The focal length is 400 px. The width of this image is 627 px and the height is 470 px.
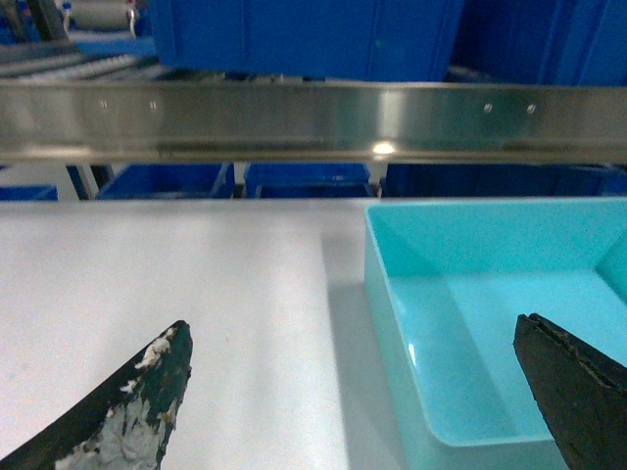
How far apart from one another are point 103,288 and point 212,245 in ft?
0.420

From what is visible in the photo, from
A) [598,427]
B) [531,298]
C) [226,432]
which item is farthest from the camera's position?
[531,298]

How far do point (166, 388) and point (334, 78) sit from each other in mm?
544

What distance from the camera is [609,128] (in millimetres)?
495

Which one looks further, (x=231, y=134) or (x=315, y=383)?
(x=231, y=134)

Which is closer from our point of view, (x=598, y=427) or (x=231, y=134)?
(x=598, y=427)

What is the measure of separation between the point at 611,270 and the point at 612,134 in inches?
7.21

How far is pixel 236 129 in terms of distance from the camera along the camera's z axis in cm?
47.1

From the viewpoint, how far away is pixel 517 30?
0.532 m

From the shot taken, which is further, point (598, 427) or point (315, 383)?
point (315, 383)

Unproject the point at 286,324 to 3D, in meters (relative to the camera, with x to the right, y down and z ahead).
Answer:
(-0.033, 0.081, 0.392)

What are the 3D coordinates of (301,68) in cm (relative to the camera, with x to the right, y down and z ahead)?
(-2.7, -25.4, 57.2)

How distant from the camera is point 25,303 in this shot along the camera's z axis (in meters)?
0.416

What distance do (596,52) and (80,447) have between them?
0.598 m

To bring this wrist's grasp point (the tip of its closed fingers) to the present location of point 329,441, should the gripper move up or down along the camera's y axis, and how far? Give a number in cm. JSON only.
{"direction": "down", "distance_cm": 13.1}

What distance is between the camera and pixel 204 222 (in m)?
0.530

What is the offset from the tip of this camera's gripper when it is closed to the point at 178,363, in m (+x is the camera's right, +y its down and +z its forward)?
(-0.041, 0.005, -0.010)

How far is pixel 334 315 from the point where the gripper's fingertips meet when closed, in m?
0.306

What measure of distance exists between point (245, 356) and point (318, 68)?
1.380 feet

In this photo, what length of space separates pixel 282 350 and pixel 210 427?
0.296ft

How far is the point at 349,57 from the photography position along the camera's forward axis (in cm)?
56.3

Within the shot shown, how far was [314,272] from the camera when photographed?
1.477 ft

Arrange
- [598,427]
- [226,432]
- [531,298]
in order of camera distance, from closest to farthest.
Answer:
[598,427] < [226,432] < [531,298]

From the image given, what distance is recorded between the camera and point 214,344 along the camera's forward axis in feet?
1.223

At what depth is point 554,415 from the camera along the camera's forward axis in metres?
0.088

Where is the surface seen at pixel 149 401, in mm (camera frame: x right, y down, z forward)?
(-34, 32, 78)

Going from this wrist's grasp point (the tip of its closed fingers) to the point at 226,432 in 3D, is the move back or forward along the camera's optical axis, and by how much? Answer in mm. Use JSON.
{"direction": "forward", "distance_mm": 208}
